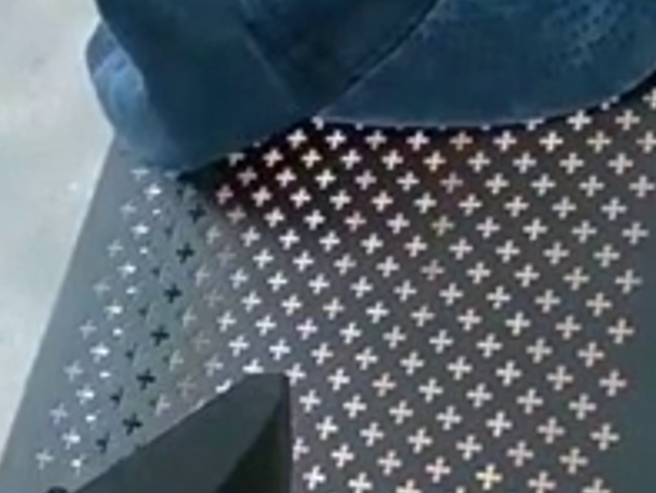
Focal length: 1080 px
<question>For this photo, is the surface at (524, 48) or the surface at (1, 218) closer to the camera? Tell me briefly.</question>
<answer>That would be the surface at (524, 48).</answer>
<question>Estimate the distance from the camera to the surface at (214, 108). (Unit: m) Tell me briefly.</question>
<answer>Roughly 0.366m.</answer>
<question>How far does the camera sit from the surface at (238, 251)? (Unit: m) Tell me briefly.</question>
<answer>0.385m.</answer>
